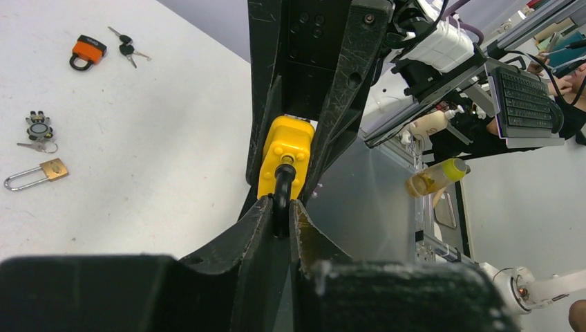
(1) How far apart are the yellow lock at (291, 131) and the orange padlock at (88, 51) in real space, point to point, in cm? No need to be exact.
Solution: 58cm
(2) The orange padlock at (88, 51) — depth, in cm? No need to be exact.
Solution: 56cm
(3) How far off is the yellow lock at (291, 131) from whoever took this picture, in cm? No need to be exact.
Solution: 18cm
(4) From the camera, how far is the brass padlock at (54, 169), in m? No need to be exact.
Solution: 0.46m
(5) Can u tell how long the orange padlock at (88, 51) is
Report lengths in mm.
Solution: 68mm
